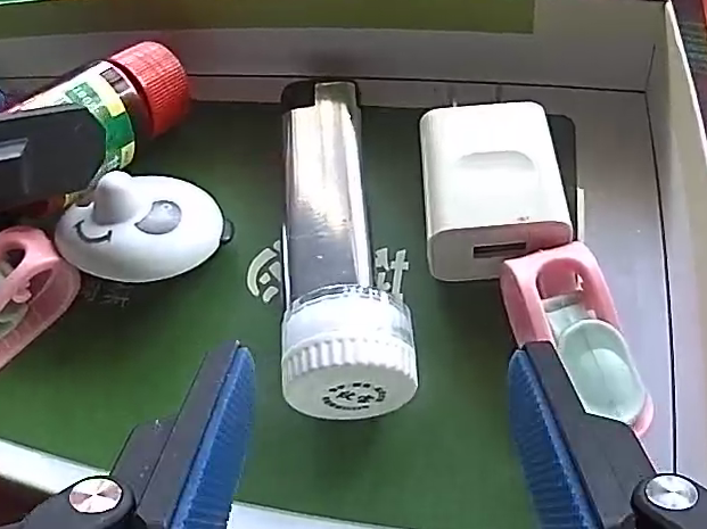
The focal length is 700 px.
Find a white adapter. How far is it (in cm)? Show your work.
Location: (495, 204)
Opposite edges: (425, 196), (562, 185)
Size in the image = √((562 − 425)² + (196 − 185)²) = 137 px
Real size ≈ 3.2 cm
Depth = focal length × real size ÷ size in the image = 700 × 3.2 ÷ 137 = 16.4 cm
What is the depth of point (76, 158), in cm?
13.9
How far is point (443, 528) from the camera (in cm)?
12.8
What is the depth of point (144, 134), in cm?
19.0
